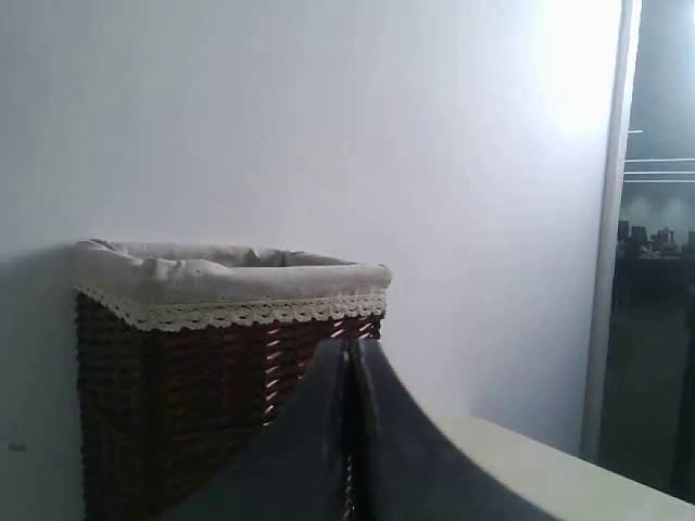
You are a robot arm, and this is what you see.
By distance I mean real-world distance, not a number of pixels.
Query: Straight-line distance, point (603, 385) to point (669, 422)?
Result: 0.86 m
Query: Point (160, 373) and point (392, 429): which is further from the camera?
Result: point (160, 373)
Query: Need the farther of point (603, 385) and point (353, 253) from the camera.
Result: point (603, 385)
